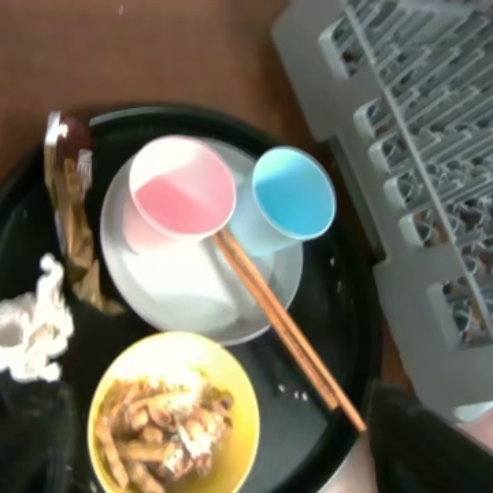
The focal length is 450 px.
Query: If the photo were rotated a quarter turn counterclockwise, would the yellow bowl @ (169,351) end up nearer the bottom or top?
Result: bottom
Query: Starting from the centre of the picture, which direction leads toward the yellow bowl @ (169,351), left or right?
Result: left
